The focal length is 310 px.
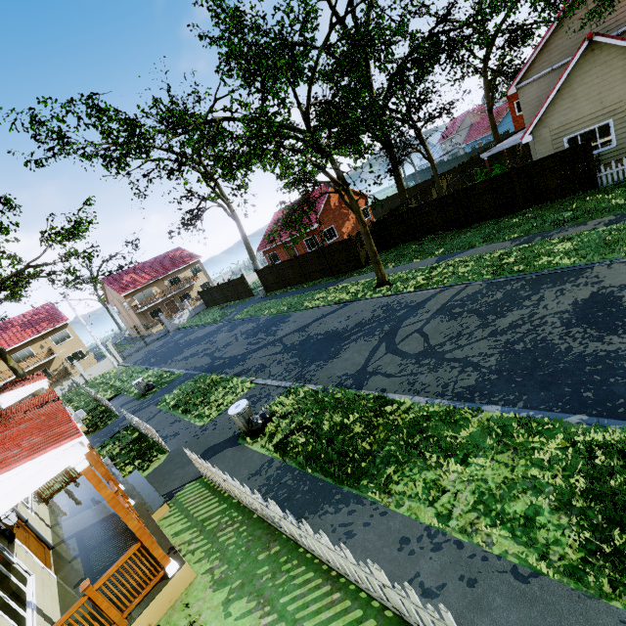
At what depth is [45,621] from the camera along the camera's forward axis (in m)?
5.43

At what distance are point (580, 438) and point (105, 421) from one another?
20395mm

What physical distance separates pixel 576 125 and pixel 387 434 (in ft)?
67.8

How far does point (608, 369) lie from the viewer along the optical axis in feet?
20.3

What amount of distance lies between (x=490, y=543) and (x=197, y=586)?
16.8 feet

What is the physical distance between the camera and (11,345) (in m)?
35.7

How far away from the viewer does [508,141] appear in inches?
912

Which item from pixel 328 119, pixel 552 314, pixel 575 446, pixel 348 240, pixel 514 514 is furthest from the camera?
pixel 348 240

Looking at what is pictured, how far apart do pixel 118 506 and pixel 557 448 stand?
739cm

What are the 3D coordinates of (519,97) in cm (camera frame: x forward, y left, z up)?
(2155, -1424, 1485)

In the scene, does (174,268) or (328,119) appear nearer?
(328,119)

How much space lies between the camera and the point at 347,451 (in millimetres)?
7086

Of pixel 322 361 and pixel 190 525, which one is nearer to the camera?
pixel 190 525

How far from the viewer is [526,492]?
15.7ft

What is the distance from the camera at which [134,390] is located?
2027cm

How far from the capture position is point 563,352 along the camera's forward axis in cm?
708

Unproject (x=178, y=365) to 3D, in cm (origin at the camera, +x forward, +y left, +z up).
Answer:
(2186, 939, -365)

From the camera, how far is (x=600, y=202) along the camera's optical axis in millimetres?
13414

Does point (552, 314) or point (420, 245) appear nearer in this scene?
point (552, 314)

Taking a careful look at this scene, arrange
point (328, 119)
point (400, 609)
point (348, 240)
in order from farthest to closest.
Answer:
1. point (348, 240)
2. point (328, 119)
3. point (400, 609)

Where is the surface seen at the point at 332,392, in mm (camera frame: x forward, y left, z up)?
(9836, -599, -2505)

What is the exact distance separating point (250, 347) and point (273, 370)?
475 centimetres

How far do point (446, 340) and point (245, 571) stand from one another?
302 inches
